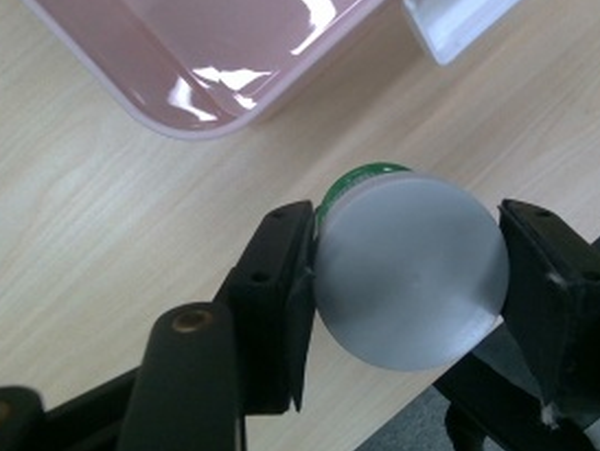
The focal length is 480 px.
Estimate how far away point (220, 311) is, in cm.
7.1
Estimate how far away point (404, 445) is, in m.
1.075
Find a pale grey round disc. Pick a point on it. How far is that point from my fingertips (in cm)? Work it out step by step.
Where the fingertips would meet: pixel (402, 239), depth ~ 11.4 cm
Pale grey round disc: pixel (410, 268), depth ~ 9.5 cm
Forward = object depth - fingertip depth = 9.5 - 11.4 = -1.9 cm
Right of the fingertips ~ 0.0 cm
Down from the fingertips ~ 0.4 cm
Total distance = sqrt(forward**2 + right**2 + down**2) = sqrt((-1.9)**2 + 0.0**2 + 0.4**2) = 1.9 cm
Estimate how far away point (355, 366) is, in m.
0.300
